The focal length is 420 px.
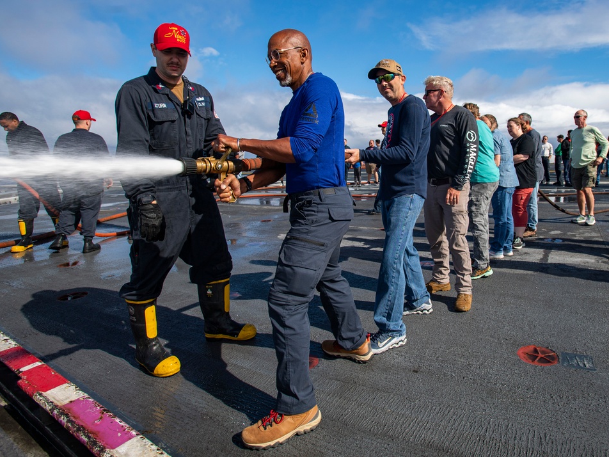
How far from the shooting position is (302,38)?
7.82ft

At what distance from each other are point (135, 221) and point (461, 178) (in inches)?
110

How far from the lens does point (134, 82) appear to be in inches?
114

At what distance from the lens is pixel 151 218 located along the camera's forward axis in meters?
2.68

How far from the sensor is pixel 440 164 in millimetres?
4021

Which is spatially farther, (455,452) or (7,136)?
(7,136)

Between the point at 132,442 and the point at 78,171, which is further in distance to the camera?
the point at 78,171

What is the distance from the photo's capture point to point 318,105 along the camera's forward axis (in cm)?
223

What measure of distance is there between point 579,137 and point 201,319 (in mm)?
7432

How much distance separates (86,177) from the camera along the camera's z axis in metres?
3.67

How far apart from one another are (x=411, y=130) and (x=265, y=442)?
2300mm

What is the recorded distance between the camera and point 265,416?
2368 mm

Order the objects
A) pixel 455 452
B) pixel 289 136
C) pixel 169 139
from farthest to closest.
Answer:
pixel 169 139
pixel 289 136
pixel 455 452

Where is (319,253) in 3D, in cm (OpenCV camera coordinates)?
(8, 14, 232)

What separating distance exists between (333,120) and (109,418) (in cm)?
201

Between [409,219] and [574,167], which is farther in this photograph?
[574,167]

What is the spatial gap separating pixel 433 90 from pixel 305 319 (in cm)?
278

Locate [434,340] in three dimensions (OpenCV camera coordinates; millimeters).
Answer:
(989, 848, 3219)

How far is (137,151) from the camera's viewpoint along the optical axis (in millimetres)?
2834

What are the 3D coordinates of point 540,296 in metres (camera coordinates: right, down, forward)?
(2.29, 0.65, 4.10)

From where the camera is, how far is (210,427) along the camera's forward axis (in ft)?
7.53

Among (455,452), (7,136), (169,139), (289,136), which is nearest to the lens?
(455,452)

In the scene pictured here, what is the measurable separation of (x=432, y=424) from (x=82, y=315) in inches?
129
